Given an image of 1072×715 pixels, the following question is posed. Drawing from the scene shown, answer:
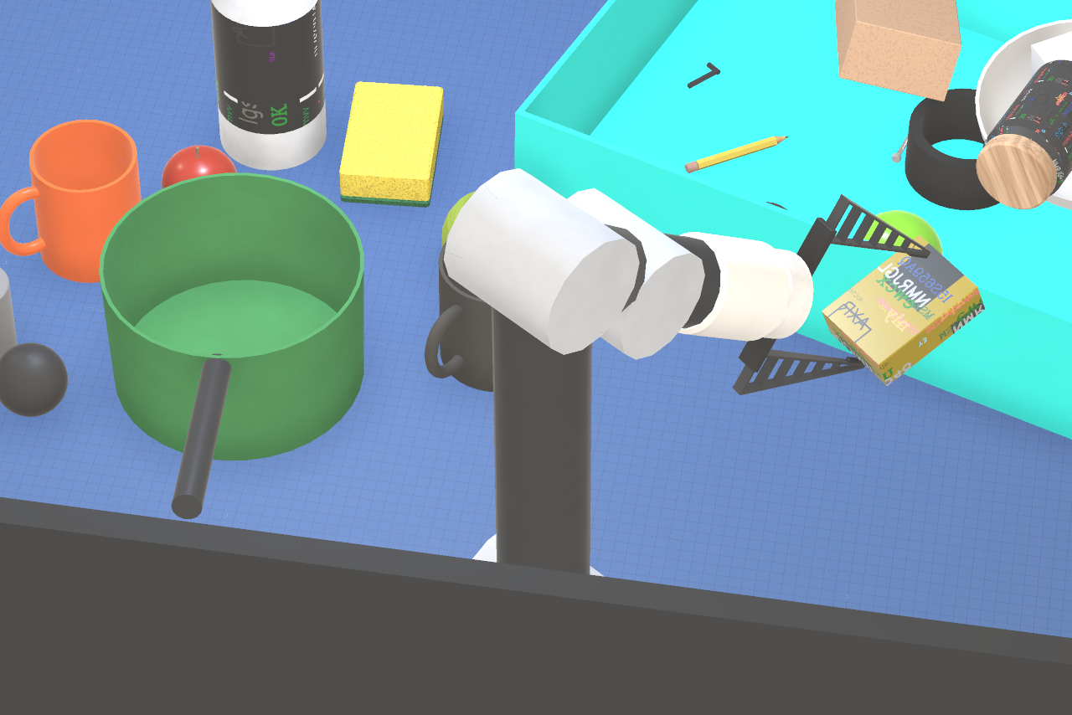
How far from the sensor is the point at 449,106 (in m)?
3.106

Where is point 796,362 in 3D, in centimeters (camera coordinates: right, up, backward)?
(20.3, -0.4, -290.3)

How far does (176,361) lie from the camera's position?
2.754m

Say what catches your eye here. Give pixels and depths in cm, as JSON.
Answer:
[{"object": "hex key", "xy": [705, 76], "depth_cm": 312.4}, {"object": "box", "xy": [899, 44], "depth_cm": 300.7}]

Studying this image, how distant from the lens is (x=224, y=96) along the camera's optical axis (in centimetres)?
301.7

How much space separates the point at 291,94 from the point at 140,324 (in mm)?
231

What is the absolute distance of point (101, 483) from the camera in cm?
280.9

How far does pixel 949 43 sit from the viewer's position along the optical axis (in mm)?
3005

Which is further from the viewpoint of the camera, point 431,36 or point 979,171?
point 431,36

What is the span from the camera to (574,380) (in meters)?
2.312

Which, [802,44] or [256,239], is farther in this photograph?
[802,44]

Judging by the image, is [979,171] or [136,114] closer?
[979,171]

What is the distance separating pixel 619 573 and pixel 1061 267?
482mm

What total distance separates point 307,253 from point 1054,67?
1.982 ft

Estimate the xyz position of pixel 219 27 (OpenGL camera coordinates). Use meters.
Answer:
(-0.252, 0.263, -2.962)

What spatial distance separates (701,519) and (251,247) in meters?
0.430

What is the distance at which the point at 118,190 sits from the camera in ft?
9.520

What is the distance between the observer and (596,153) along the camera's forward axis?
2.906 m
